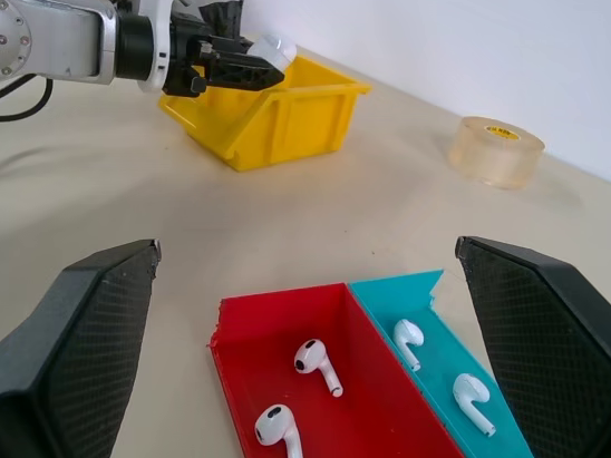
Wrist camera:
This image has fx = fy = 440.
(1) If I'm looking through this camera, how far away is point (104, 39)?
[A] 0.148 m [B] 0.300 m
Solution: [B]
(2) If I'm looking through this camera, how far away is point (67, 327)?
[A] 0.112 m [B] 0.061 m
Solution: [B]
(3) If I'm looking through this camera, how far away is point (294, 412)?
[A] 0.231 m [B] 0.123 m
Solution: [A]
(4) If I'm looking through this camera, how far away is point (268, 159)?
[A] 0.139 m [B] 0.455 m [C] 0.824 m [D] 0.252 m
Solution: [B]
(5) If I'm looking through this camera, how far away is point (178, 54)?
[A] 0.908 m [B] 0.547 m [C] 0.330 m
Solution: [C]
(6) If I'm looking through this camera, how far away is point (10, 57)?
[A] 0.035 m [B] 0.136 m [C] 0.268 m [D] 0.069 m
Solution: [C]
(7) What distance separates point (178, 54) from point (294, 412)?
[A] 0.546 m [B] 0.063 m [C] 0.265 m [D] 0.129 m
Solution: [C]
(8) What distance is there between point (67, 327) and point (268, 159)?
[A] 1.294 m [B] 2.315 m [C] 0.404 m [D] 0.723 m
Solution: [C]
